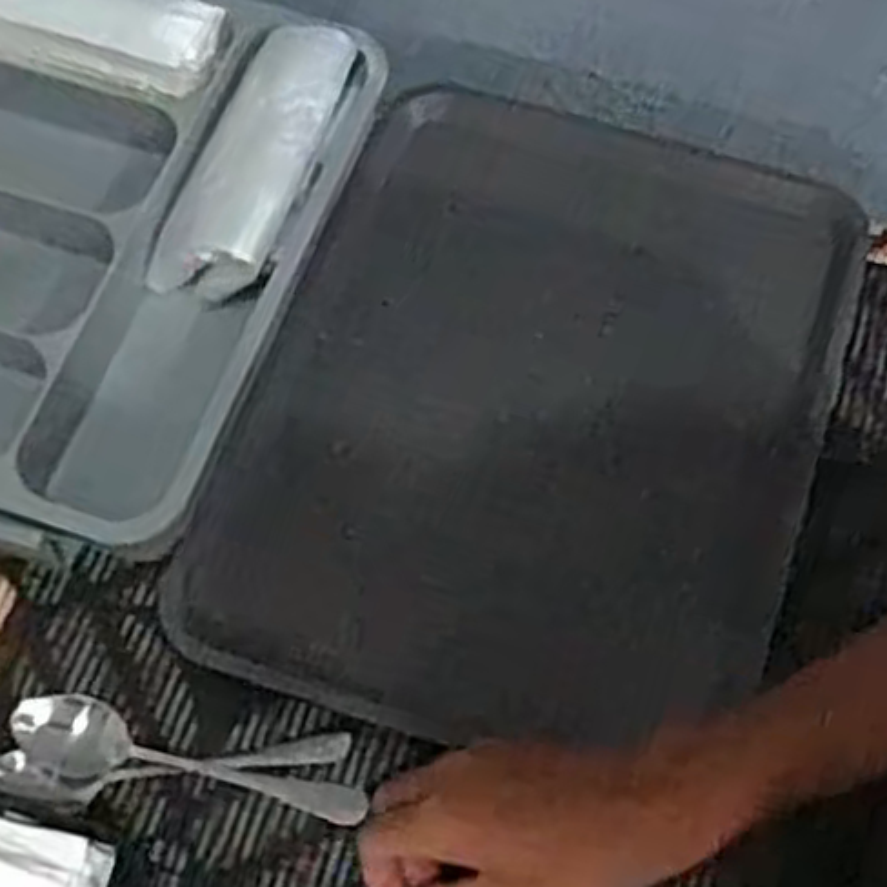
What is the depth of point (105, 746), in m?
0.577
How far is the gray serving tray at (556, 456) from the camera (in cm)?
67.0
